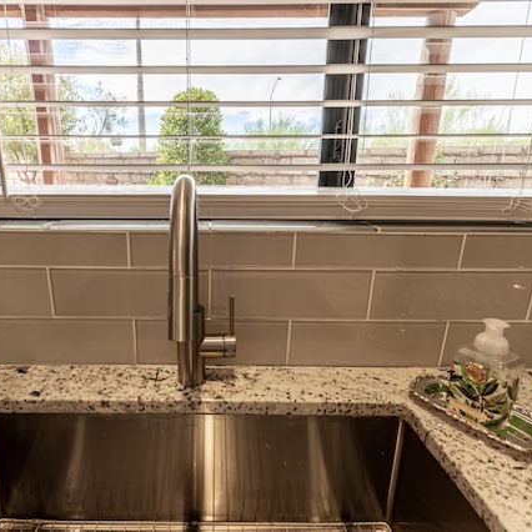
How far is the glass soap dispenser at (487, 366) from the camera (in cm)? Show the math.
Edge pixels: (485, 318), (485, 425)
True size ≈ 16.3 cm
Size in the image = 425 - 318 = 107 px
Focal length ≈ 410 px
Depth = focal length · true size / size in the image = 410 · 16.3 / 107 = 62.5 cm
